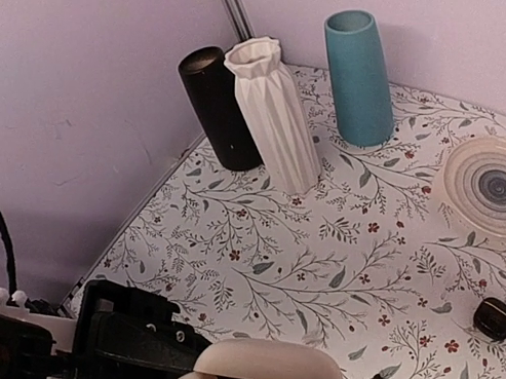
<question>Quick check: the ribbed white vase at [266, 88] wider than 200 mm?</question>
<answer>No</answer>
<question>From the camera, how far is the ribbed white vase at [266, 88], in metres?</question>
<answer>Roughly 0.388 m.</answer>
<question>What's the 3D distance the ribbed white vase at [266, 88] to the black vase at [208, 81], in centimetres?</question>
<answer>Roughly 11.4 cm in a straight line.</answer>
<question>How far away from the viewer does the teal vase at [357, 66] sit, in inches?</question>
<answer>It's 16.7 in away.</answer>
